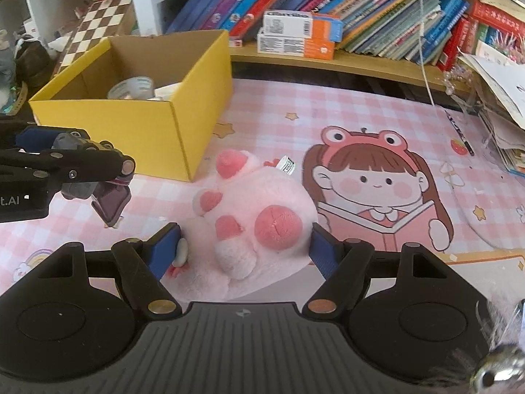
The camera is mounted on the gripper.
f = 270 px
To drag a selection box from the center of the pink plush paw at pixel [277, 225] to the center of the pen at pixel [450, 118] in top-origin pixel coordinates, would the y displacement be negative or positive?
Answer: negative
With a dark bar growing down from the image's top, would the pink plush paw at pixel [277, 225] stay uncovered longer than the pen at pixel [450, 118]?
Answer: yes
Looking from the camera, on which side of the pink plush paw at pixel [277, 225] would you fail to find the pen at pixel [450, 118], left or right?
Answer: left
To slide the pen at pixel [450, 118] away from the pink plush paw at pixel [277, 225], which way should I push it, left or right, from the camera's view?
Answer: right
